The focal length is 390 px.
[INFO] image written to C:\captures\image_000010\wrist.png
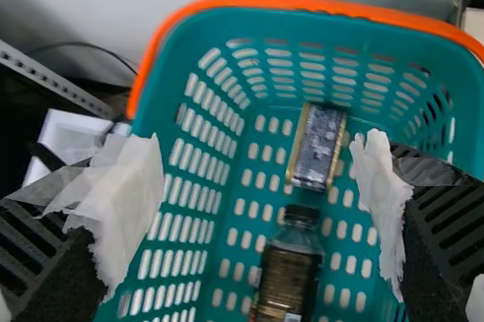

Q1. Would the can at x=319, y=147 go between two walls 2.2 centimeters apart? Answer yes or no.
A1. No

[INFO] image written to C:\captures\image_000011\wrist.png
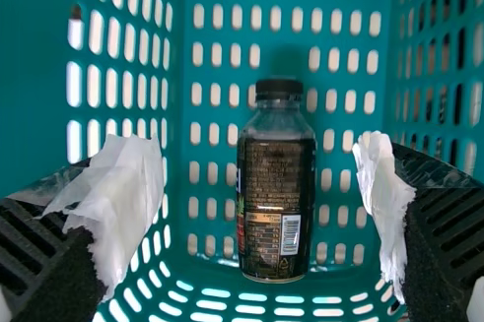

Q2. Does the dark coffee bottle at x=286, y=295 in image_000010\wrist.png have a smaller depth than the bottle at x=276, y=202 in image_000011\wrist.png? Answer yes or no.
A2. No

